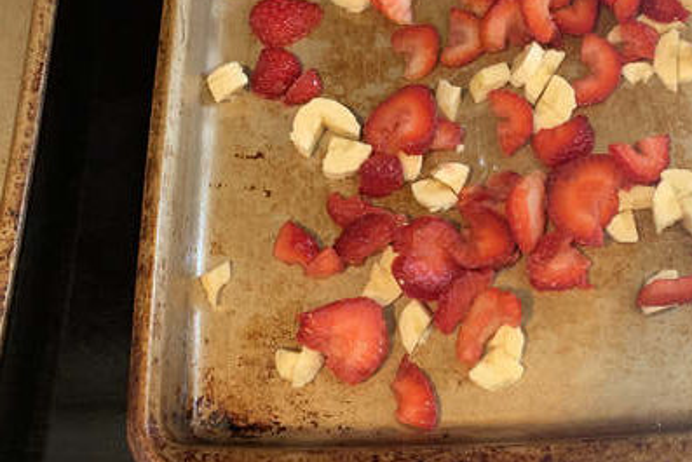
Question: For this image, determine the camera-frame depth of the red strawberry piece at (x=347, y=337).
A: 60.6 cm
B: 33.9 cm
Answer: A

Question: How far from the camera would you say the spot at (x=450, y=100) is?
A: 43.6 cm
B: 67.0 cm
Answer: B

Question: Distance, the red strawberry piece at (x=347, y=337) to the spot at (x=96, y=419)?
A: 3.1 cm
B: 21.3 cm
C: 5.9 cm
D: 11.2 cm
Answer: D

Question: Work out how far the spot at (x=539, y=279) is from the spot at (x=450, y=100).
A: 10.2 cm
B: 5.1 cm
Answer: A

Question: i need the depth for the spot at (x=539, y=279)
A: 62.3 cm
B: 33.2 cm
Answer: A

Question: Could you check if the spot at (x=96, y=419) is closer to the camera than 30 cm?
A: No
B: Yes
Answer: A

